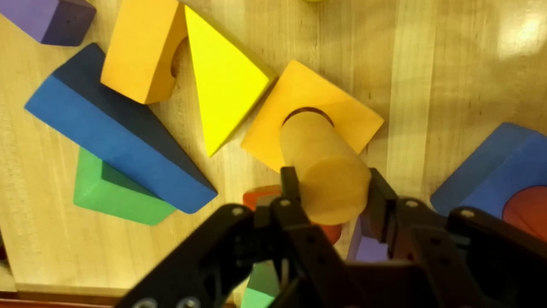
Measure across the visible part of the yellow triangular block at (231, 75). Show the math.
Physical span ≈ 4.9 cm
Opposite edges: (195, 81), (264, 70)
Apparent span = sqrt((264 - 195)^2 + (81 - 70)^2) = 70 px
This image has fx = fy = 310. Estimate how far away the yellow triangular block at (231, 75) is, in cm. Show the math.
Distance = focal length * physical span / apparent span = 310 * 4.9 / 70 = 21.7 cm
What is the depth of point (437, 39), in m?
0.213
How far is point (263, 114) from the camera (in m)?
0.226
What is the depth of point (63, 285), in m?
0.344
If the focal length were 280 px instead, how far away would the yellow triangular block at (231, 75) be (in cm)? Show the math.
Distance = focal length * physical span / apparent span = 280 * 4.9 / 70 = 19.6 cm
